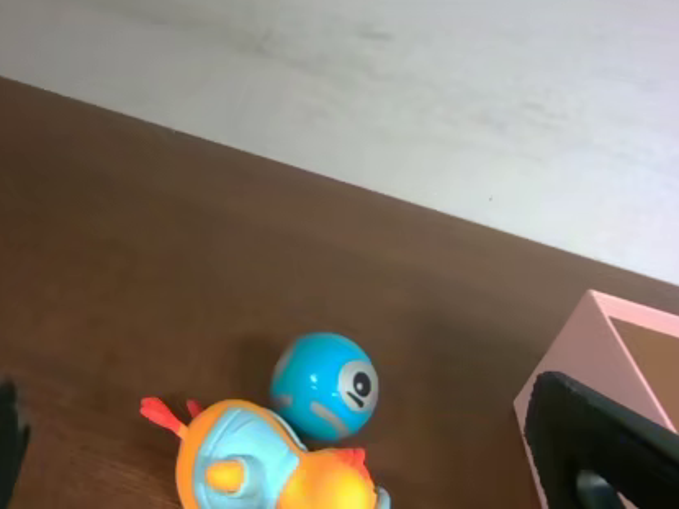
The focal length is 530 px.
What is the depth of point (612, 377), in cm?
27.7
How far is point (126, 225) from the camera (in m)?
0.44
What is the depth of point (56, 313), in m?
0.34
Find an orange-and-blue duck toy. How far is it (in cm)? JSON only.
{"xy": [249, 468], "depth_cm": 22.1}
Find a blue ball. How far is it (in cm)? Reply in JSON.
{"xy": [324, 377], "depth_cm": 27.2}
